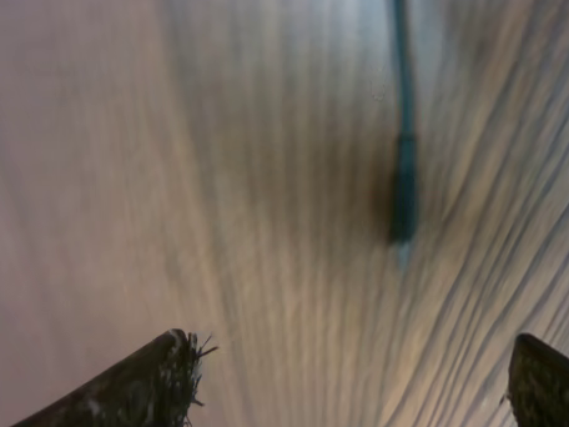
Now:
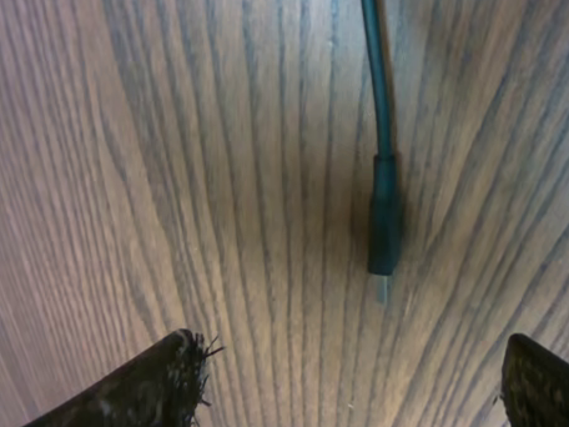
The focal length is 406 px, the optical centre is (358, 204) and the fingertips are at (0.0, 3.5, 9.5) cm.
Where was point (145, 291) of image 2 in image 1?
[180, 264]
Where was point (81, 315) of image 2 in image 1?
[121, 285]
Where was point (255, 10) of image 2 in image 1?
[293, 5]
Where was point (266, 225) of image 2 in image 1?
[295, 200]
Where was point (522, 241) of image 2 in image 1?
[528, 217]
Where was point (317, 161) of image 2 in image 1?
[344, 141]
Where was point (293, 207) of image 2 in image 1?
[321, 184]
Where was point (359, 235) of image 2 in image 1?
[380, 210]
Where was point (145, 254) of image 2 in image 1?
[184, 227]
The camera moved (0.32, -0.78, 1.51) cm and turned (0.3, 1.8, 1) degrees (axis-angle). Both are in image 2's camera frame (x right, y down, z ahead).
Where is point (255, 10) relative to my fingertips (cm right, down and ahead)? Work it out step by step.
Match in image 1: (293, 5)
Lens distortion: small
With the camera's turn undone = (293, 5) rotated by (-0.3, -1.8, -1) degrees = (277, 8)
Parallax in x = 277 - 255 = 22 px
Pixels from centre = 277 - 358 = -81 px
Depth = (focal length * move right - pixels from centre * move ahead) / parallax = (406 * 0.32 - (-81) * 1.51) / 22 = (129.92 - (-122.31)) / 22 = 252.23 / 22 = 11.5 cm
Right of the camera = (x - centre x) * depth / focal length = (255 - 358) * 11.5 / 406 = -2.9 cm
Down from the camera = (y - centre y) * depth / focal length = (10 - 204) * 11.5 / 406 = -5.5 cm
From the fingertips = (right, down, depth) - fingertips = (-2.9, -5.5, 11.5) - (0.0, 3.5, 9.5) = (-2.9, -9.0, 2.0) cm
Would the fingertips close on that exact spot? no
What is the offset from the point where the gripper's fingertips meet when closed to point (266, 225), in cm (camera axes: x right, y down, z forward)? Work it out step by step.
Match in image 1: (295, 200)
Lens distortion: small
With the camera's turn undone = (295, 200) rotated by (-0.3, -1.8, -1) degrees = (282, 203)
Parallax in y = 203 - 225 = -22 px
Pixels from centre = 203 - 204 = -1 px
Depth = (focal length * move down - pixels from centre * move ahead) / parallax = (406 * (-0.78) - (-1) * 1.51) / (-22) = (-316.68 - (-1.51)) / (-22) = -315.17 / (-22) = 14.3 cm
Right of the camera = (x - centre x) * depth / focal length = (266 - 358) * 14.3 / 406 = -3.2 cm
Down from the camera = (y - centre y) * depth / focal length = (225 - 204) * 14.3 / 406 = 0.7 cm
From the fingertips = (right, down, depth) - fingertips = (-3.2, 0.7, 14.3) - (0.0, 3.5, 9.5) = (-3.2, -2.8, 4.8) cm
Would the fingertips close on that exact spot? no
